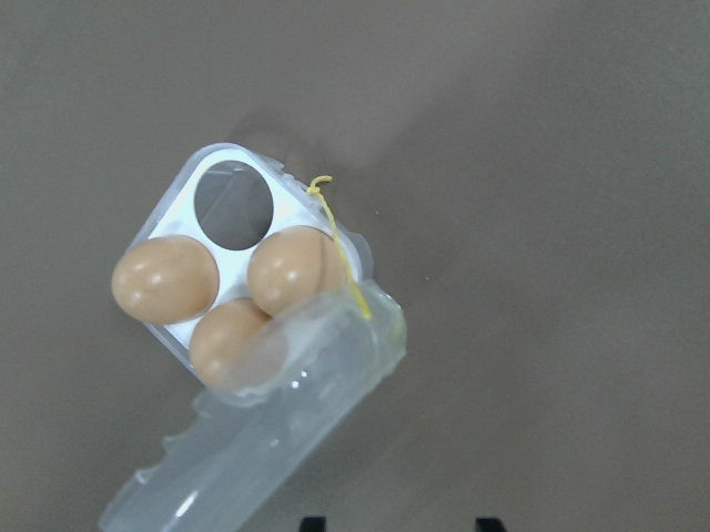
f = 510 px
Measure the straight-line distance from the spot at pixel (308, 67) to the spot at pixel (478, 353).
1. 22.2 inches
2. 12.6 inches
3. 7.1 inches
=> 3
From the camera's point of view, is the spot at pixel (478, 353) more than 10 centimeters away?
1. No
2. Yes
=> 2
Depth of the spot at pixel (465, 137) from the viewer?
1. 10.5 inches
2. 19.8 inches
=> 1
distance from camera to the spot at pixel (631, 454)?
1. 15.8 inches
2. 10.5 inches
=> 2
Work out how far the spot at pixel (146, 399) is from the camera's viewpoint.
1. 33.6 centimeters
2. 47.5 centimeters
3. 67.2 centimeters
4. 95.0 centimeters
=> 1
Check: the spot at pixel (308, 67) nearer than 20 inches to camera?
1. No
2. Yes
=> 2
